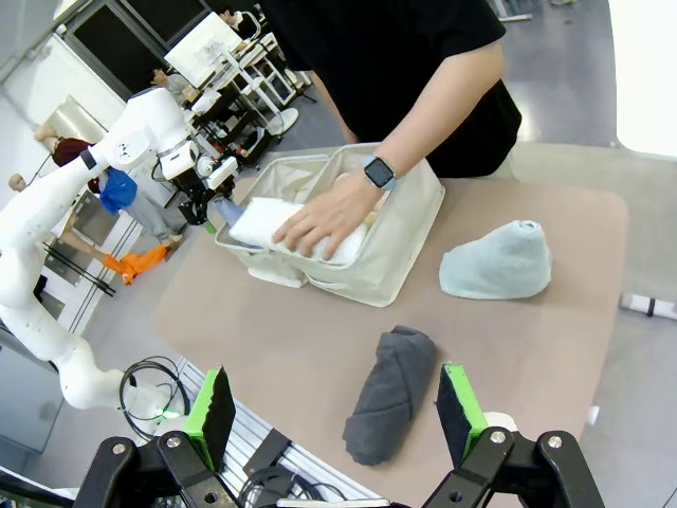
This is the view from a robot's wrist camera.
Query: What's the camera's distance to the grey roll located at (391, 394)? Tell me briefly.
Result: I'd estimate 1.7ft.
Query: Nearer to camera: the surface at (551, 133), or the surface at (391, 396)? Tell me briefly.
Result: That's the surface at (391, 396).
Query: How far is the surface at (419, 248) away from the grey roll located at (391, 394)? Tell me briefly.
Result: 1.0ft
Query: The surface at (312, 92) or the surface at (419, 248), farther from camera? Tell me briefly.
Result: The surface at (312, 92), I'd say.
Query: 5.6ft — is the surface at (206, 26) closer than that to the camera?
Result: no
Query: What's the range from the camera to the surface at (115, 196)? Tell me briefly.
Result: 9.4ft.
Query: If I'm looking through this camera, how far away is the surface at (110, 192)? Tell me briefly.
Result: 9.3ft, roughly.
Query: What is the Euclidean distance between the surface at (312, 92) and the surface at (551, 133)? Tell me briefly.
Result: approx 8.4ft
